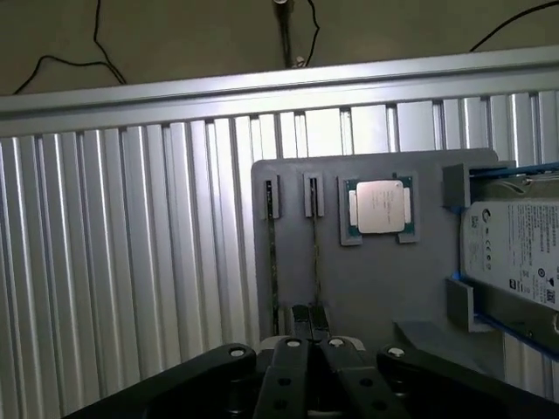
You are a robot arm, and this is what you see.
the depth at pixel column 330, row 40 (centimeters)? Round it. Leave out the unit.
108

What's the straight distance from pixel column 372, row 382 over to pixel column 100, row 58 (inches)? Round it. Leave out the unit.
54

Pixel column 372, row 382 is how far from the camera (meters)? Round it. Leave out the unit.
0.08

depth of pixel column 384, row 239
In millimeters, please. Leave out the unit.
290

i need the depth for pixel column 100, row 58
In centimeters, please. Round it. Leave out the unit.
115

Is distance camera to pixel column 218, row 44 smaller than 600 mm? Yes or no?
No.

